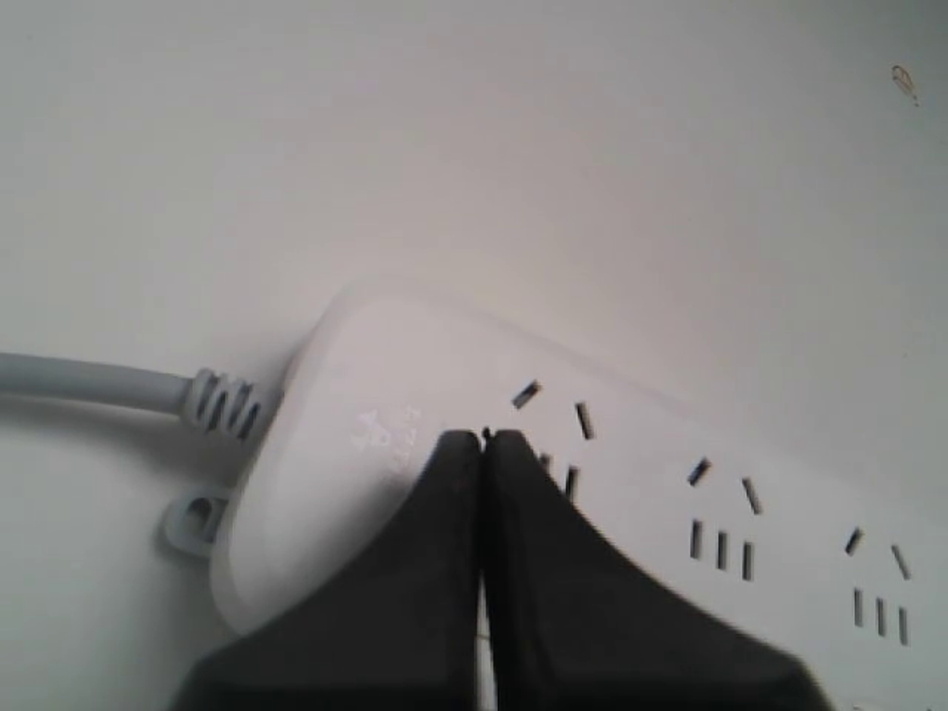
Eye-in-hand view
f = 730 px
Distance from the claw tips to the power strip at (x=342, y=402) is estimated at 3.3 centimeters.
